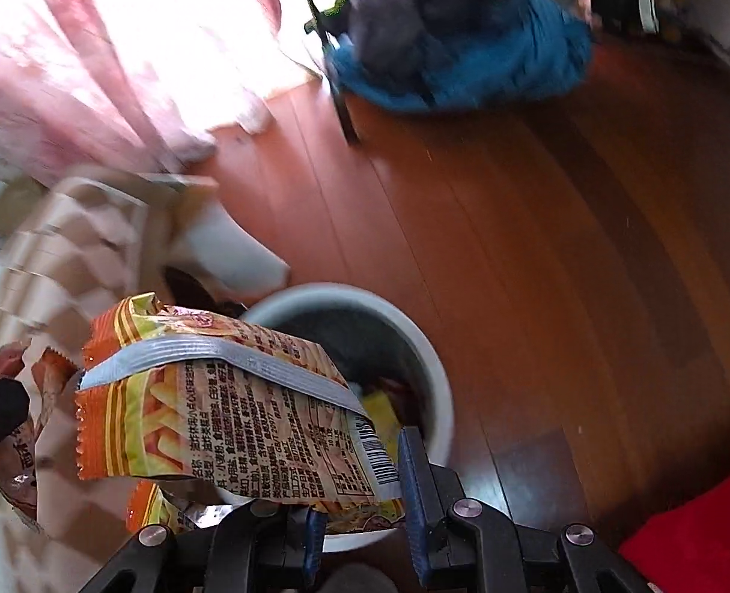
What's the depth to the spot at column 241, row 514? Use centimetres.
6.7 centimetres
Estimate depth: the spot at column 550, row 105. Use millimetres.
731 millimetres
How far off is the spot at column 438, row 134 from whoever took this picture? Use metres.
0.759 metres
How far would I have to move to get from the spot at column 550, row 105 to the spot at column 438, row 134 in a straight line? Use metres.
0.302 metres
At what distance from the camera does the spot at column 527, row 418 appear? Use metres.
0.512 metres
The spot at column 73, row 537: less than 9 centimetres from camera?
no
